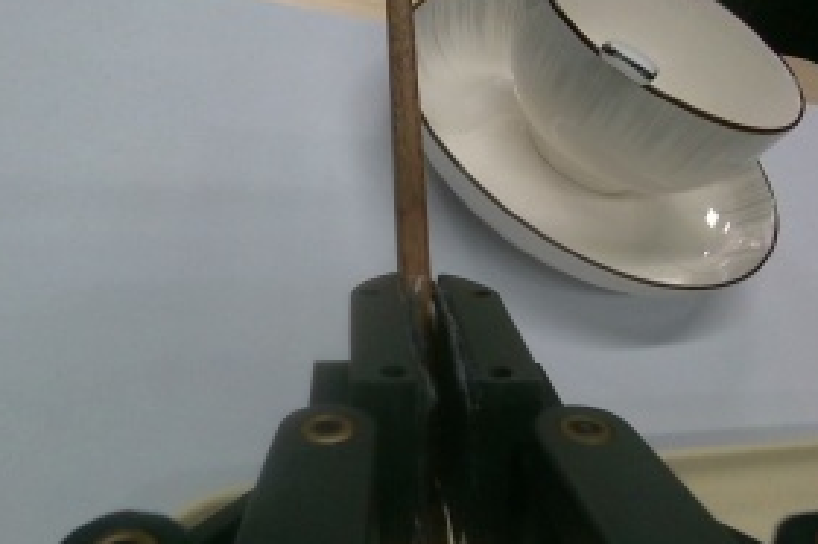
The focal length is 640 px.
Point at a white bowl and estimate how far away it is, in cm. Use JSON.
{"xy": [685, 136], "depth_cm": 21.5}
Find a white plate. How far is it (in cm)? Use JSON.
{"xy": [685, 241], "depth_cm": 26.8}
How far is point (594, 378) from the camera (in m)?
0.23
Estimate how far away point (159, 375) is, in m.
0.17
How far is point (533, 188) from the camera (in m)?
0.26
